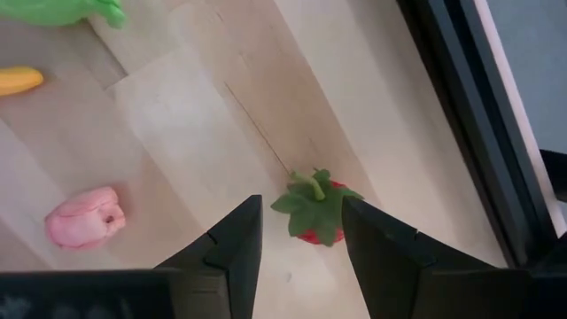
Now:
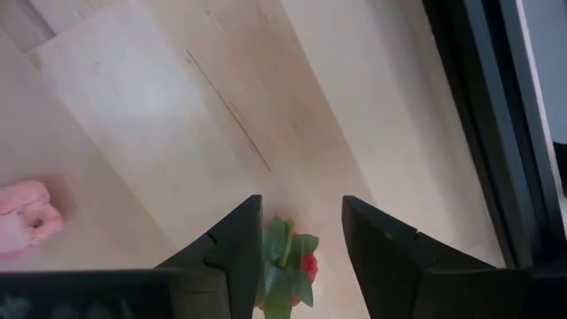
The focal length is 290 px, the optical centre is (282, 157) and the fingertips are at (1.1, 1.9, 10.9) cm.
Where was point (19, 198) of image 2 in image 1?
[99, 199]
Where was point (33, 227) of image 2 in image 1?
[106, 222]
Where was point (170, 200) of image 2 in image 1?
[207, 200]
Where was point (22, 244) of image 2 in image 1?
[100, 234]
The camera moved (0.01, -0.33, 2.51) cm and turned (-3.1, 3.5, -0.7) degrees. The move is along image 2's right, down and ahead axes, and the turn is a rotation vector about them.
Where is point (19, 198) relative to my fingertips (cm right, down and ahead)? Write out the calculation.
Match in image 1: (99, 199)
Lens distortion: small
With the camera's turn undone = (99, 199) rotated by (3.1, -3.5, 0.7) degrees = (74, 182)
Parallax in x = 74 - 19 = 55 px
Pixels from centre = 74 - 282 = -208 px
Depth = (focal length * move right - pixels from centre * move ahead) / parallax = (290 * 0.01 - (-208) * 2.51) / 55 = (2.9 - (-522.08)) / 55 = 524.98 / 55 = 9.5 cm
Right of the camera = (x - centre x) * depth / focal length = (19 - 282) * 9.5 / 290 = -8.6 cm
Down from the camera = (y - centre y) * depth / focal length = (198 - 157) * 9.5 / 290 = 1.3 cm
Offset = (right, down, depth) - fingertips = (-8.6, 1.3, 9.5) - (1.1, 1.9, 10.9) = (-9.7, -0.6, -1.4) cm
Would closing now pinch that exact spot? no
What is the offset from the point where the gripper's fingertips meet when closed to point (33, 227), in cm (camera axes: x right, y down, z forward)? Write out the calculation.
Match in image 1: (106, 222)
Lens distortion: small
With the camera's turn undone = (106, 222) rotated by (3.1, -3.5, 0.7) degrees = (82, 206)
Parallax in x = 82 - 33 = 49 px
Pixels from centre = 82 - 282 = -200 px
Depth = (focal length * move right - pixels from centre * move ahead) / parallax = (290 * 0.01 - (-200) * 2.51) / 49 = (2.9 - (-502)) / 49 = 504.9 / 49 = 10.3 cm
Right of the camera ≈ -9.0 cm
Down from the camera ≈ 2.5 cm
Offset = (right, down, depth) - fingertips = (-9.0, 2.5, 10.3) - (1.1, 1.9, 10.9) = (-10.1, 0.6, -0.6) cm
Would closing now pinch that exact spot? no
